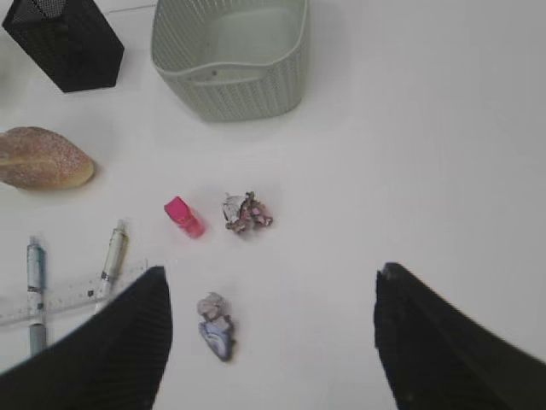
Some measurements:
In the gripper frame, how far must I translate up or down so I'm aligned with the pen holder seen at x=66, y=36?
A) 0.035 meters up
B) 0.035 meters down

A

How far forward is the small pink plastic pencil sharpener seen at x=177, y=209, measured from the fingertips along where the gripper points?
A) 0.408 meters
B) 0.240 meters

B

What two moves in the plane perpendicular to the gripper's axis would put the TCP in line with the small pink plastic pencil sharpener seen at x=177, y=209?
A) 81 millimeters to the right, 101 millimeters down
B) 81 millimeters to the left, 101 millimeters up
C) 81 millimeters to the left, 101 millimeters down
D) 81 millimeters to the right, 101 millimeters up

C

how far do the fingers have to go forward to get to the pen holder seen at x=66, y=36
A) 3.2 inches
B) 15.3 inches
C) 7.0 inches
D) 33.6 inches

B

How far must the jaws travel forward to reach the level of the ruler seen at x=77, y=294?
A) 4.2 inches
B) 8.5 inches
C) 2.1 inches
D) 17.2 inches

B

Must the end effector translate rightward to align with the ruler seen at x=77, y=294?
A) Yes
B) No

B

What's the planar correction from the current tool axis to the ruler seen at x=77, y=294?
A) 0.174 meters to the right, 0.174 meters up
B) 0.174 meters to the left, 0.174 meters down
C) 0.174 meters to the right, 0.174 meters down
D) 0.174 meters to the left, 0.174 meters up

B

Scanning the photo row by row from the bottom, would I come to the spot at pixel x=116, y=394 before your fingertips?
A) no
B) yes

B

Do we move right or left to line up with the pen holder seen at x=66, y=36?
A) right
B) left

B

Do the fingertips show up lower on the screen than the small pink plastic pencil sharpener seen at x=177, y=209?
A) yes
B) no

A

